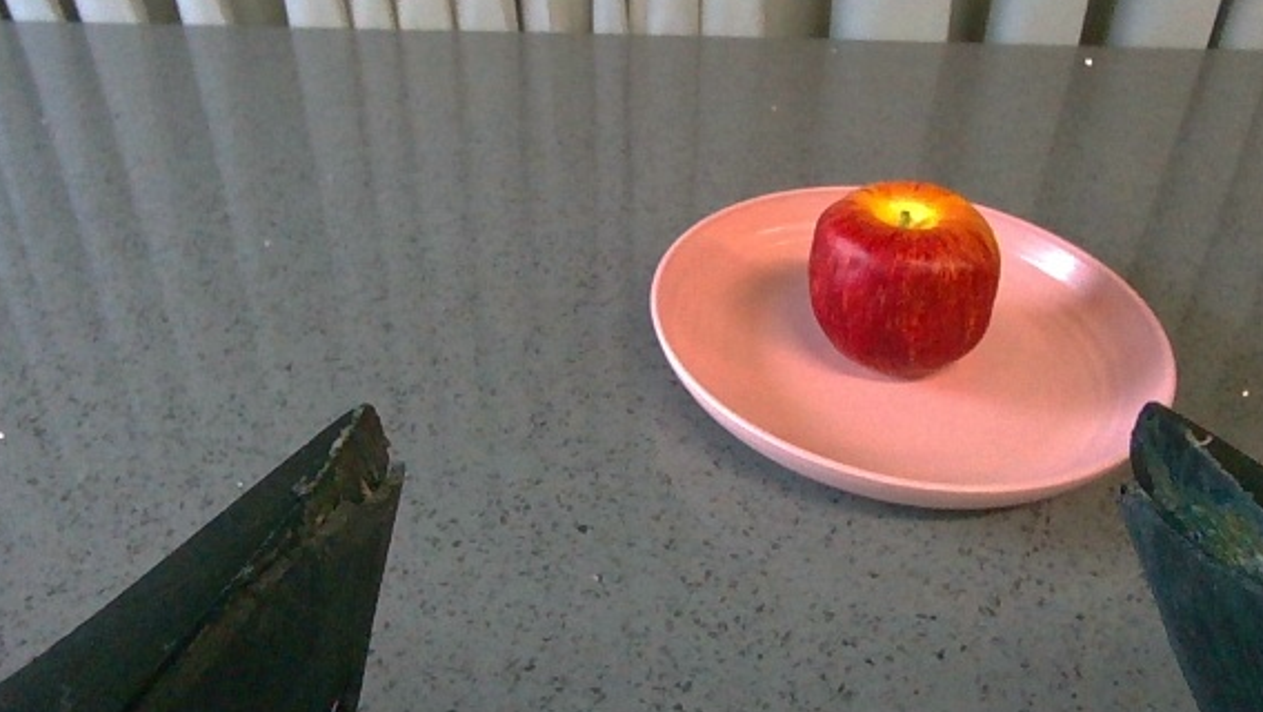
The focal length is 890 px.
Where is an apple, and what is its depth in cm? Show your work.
Position in the image: (903, 256)
Endpoints: (903, 181), (903, 377)
Size in pixels = 377 - 181 = 196 px
True size ≈ 7.4 cm
Distance = focal length · true size / size in pixels = 890 · 7.4 / 196 = 33.6 cm
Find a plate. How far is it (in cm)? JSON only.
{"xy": [1028, 419], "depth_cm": 32.7}
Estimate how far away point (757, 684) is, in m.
0.24
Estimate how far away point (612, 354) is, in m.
0.36
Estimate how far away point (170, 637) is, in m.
0.07
